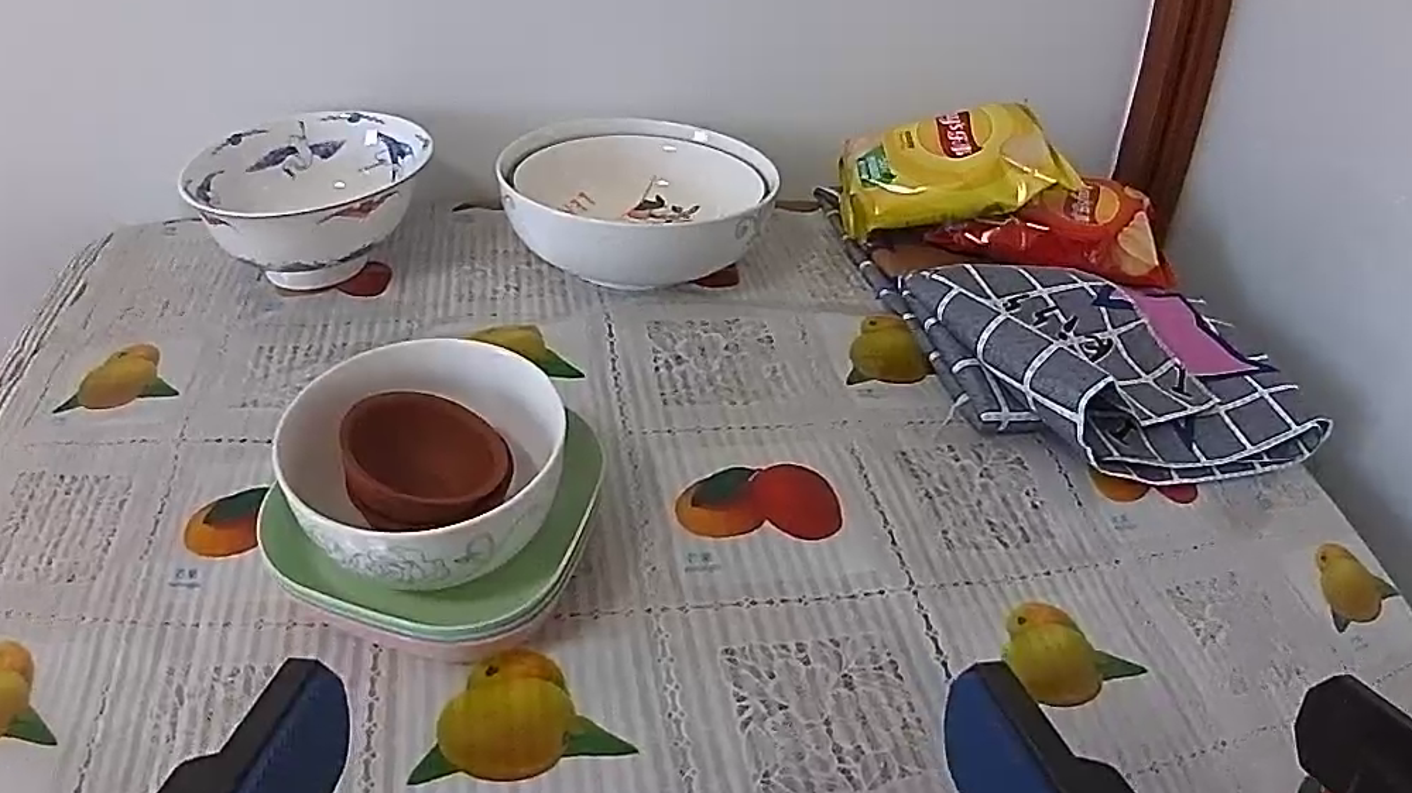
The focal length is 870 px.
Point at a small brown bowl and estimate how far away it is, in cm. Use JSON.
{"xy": [421, 460], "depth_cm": 36.0}
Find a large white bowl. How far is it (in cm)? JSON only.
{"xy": [664, 174], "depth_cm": 65.5}
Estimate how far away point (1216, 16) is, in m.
0.614
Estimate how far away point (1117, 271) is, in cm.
58.8
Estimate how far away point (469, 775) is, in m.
0.309
